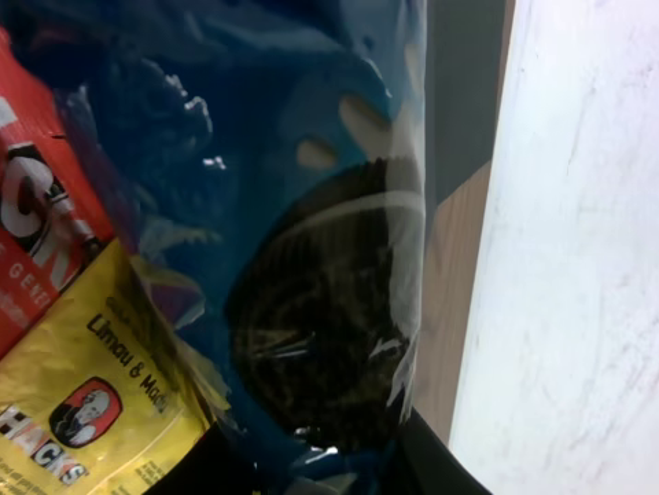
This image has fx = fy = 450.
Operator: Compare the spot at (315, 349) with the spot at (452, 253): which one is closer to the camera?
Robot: spot at (315, 349)
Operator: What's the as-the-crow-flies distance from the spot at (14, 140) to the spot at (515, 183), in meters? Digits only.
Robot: 0.334
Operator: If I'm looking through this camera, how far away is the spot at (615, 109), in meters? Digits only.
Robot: 0.282
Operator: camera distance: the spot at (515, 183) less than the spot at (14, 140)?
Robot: no
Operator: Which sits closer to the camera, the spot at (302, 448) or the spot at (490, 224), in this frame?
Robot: spot at (302, 448)
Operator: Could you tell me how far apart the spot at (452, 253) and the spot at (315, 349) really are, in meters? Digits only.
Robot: 0.314
